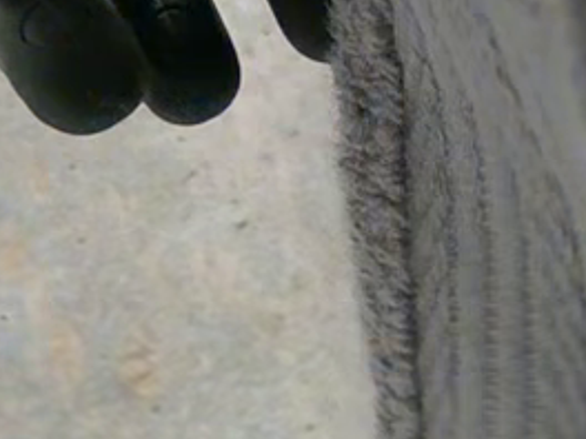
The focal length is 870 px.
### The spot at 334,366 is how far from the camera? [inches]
28.0 inches

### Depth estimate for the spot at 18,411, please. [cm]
70.1 centimetres

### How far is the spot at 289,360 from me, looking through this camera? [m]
0.711 metres

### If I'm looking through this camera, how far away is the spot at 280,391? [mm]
708 millimetres

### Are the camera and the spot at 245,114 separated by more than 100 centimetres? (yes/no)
No

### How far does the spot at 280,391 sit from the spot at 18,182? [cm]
27.2 centimetres

